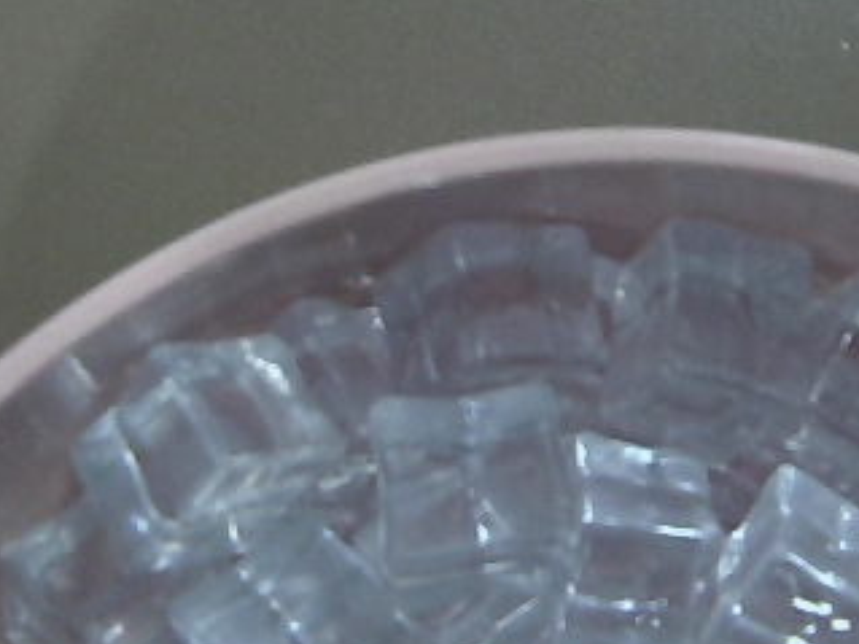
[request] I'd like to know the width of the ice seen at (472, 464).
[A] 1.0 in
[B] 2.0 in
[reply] [A] 1.0 in
